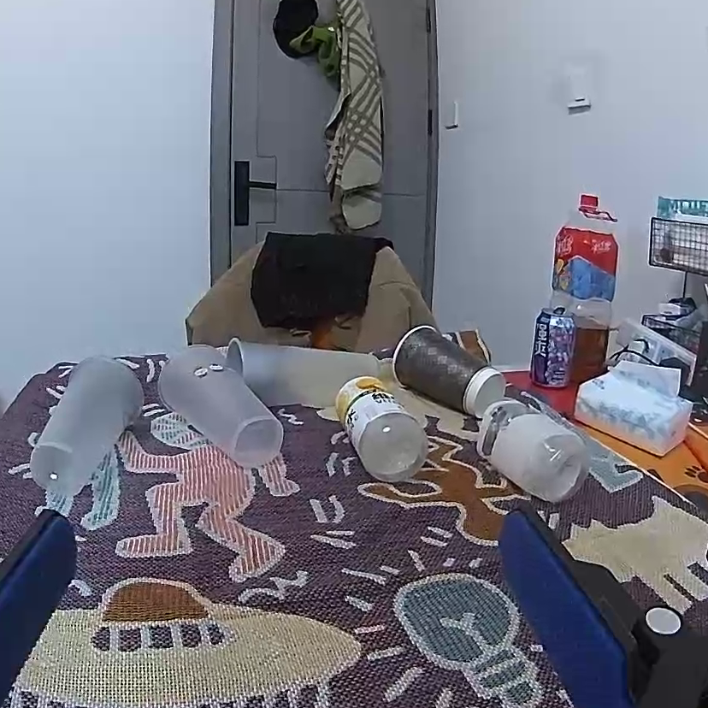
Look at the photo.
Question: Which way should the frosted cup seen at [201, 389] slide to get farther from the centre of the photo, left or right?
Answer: Left

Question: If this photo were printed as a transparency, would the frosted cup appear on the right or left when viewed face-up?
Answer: Left

